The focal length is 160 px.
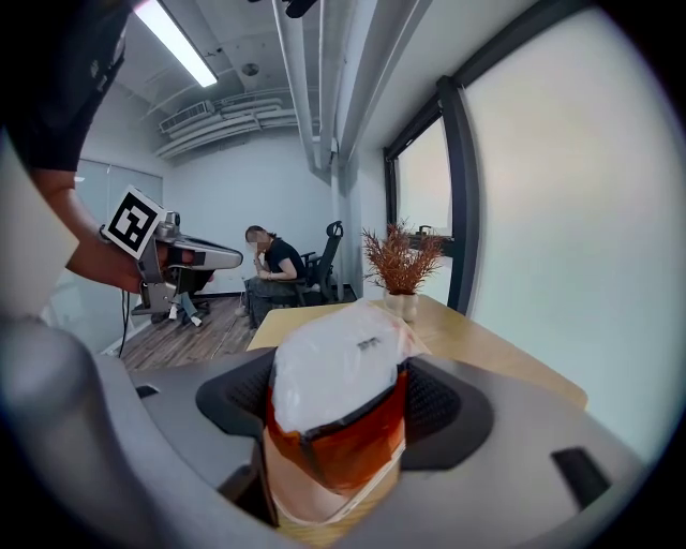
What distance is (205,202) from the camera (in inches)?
85.92

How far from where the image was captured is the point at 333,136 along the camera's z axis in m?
1.74

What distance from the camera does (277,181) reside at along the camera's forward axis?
7.404 feet

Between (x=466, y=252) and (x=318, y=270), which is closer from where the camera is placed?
(x=466, y=252)

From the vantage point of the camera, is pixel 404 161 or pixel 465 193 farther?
pixel 404 161

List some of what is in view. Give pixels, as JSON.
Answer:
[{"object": "tissue pack", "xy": [337, 397]}]

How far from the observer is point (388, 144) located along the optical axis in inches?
47.53

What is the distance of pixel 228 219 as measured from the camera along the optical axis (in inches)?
91.25

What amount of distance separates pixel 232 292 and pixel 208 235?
1118mm

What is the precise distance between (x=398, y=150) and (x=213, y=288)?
139.27 inches

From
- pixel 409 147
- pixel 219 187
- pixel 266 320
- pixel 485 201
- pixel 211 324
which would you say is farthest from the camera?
pixel 219 187

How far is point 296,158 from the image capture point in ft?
7.17

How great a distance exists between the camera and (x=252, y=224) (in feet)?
7.83

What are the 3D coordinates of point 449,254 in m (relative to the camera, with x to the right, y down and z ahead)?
(0.561, -0.102, 0.763)

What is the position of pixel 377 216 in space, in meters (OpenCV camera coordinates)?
(0.330, -0.554, 1.481)

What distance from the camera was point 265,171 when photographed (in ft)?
7.18

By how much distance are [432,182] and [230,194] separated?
2880 mm

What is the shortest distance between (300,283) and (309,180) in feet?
5.87
